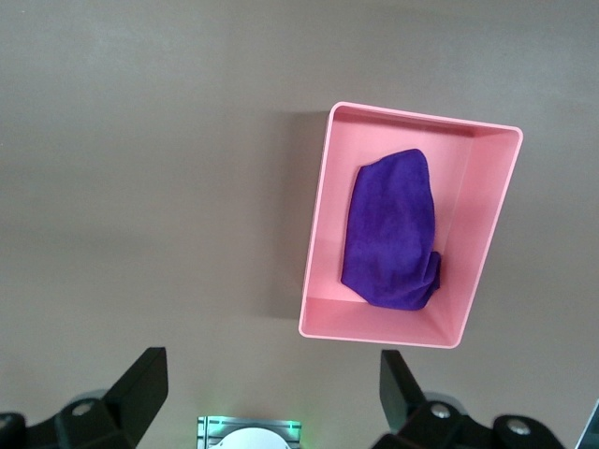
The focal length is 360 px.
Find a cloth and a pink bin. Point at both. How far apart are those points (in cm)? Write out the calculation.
Cloth: pixel (391, 264), depth ≈ 57.3 cm
Pink bin: pixel (471, 154), depth ≈ 53.8 cm
Gap across the image ≈ 20.0 cm
Depth gap = 57.3 - 53.8 = 3.5 cm
Distance = √(gap across the image² + depth gap²) = √(20.0² + 3.5²) = 20.3 cm
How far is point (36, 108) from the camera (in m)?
0.498
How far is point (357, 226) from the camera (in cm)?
56.4
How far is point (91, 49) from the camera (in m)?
0.478
